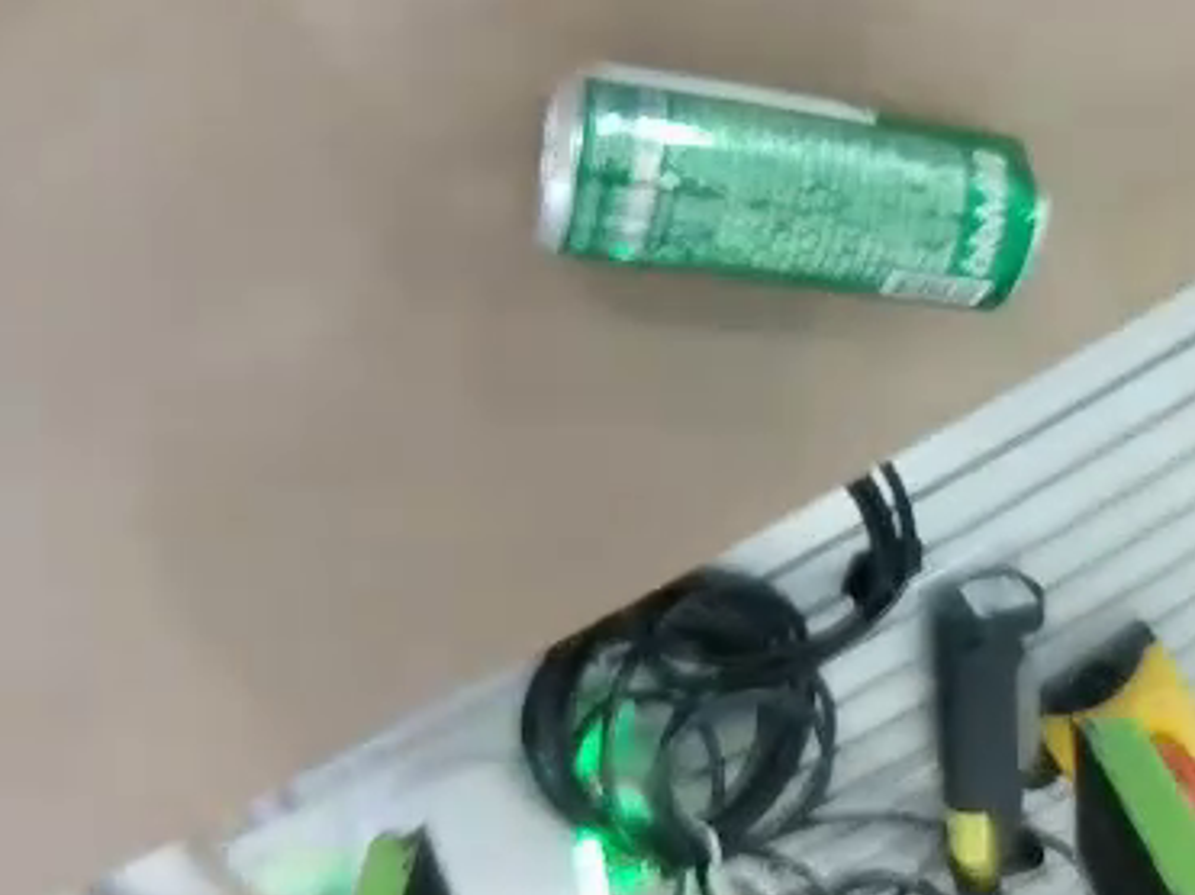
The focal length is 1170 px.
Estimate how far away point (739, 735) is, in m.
0.543
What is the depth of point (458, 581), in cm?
36.4
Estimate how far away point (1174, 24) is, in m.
0.331
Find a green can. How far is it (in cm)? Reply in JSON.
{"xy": [671, 172], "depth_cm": 27.7}
